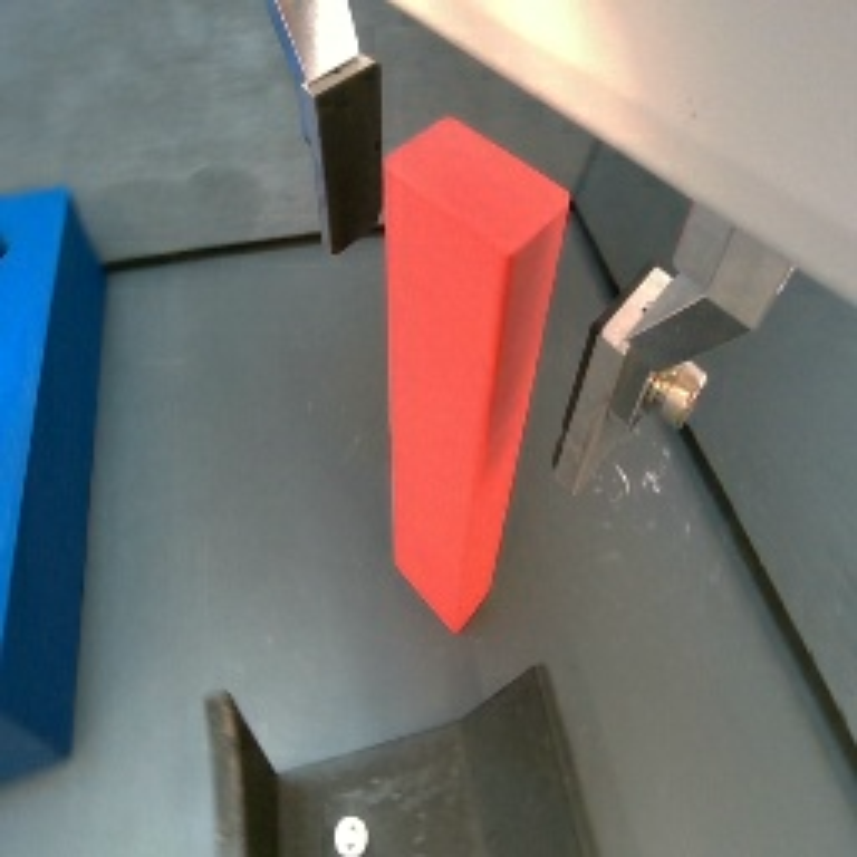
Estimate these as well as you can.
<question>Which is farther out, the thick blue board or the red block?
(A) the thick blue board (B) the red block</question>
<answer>A</answer>
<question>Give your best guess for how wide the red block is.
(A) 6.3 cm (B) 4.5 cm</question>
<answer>B</answer>
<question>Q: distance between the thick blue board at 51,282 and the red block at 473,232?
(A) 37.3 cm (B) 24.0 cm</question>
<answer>B</answer>
